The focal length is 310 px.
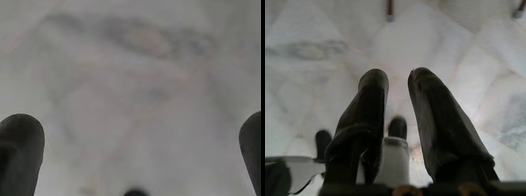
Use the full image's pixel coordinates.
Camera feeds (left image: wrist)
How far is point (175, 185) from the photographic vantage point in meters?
0.61

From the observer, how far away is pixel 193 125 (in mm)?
626

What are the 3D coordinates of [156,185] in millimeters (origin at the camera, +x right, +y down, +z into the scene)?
(51, 177, 611)

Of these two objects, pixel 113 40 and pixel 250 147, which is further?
pixel 113 40

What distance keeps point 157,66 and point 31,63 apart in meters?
0.26

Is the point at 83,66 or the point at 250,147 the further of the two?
the point at 83,66

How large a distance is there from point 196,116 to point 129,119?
136 millimetres

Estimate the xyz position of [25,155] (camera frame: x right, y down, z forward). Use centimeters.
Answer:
(-2.8, 1.5, 8.0)

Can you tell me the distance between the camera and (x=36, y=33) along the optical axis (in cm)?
65.5

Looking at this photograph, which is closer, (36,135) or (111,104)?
(36,135)

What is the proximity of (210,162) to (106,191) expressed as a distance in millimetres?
218

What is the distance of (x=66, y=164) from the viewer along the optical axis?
611 millimetres

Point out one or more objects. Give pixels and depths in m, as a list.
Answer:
- marble floor (126, 38): 0.647 m

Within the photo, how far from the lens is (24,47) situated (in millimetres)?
646

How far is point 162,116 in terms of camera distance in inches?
24.68

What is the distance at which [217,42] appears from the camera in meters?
0.65

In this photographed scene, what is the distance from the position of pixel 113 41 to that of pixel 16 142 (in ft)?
1.91

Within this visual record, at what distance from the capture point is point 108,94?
629mm
